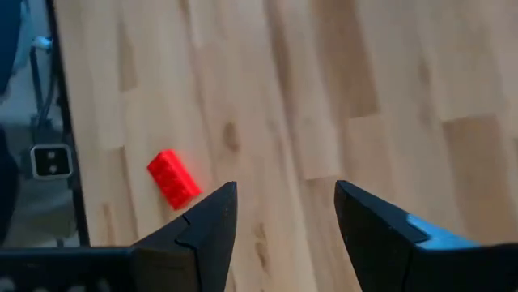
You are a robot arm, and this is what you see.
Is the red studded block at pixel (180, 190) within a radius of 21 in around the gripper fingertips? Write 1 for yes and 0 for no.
1
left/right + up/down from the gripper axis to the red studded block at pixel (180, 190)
4.1 in to the left, 3.6 in down
